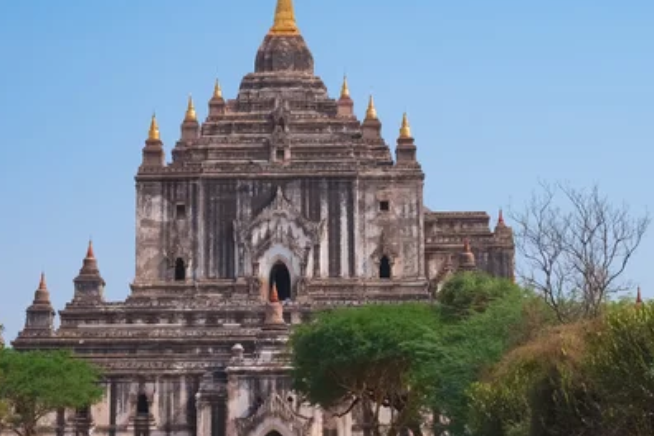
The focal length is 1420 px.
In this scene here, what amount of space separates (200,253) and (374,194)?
8.01 metres

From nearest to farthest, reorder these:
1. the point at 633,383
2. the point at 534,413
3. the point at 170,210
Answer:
the point at 633,383, the point at 534,413, the point at 170,210

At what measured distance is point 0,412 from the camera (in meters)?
38.0

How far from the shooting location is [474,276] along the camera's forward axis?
47101 mm

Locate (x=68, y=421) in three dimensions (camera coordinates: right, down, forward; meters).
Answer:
(-9.79, 7.73, 53.75)

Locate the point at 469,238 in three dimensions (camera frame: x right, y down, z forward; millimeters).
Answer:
(6444, 932, 64357)

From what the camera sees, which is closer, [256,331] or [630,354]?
[630,354]

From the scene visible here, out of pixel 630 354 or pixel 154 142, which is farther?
pixel 154 142

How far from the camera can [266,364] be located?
2069 inches

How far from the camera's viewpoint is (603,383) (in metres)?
21.7

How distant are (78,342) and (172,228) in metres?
7.42

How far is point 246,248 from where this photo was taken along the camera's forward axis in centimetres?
6122

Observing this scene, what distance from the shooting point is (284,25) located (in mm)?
70004

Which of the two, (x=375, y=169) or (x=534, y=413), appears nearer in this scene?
(x=534, y=413)

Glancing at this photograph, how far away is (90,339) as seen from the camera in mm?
57434

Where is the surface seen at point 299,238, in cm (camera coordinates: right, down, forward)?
(-117, 89, 6117)

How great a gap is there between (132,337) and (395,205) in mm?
13077

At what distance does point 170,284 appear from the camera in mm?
60657

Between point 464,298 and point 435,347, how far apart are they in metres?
7.34

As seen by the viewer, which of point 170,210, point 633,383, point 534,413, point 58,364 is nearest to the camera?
point 633,383

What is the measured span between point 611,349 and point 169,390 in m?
35.3

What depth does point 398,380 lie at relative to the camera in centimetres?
4493

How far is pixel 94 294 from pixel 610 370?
43571mm
